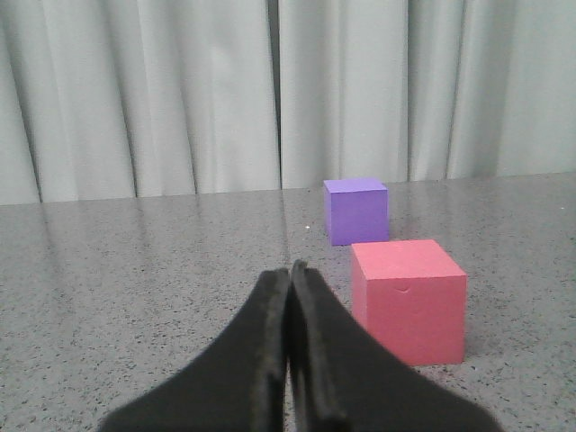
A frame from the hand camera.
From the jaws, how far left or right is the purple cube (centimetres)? right 7.5
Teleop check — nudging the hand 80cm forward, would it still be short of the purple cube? Nope
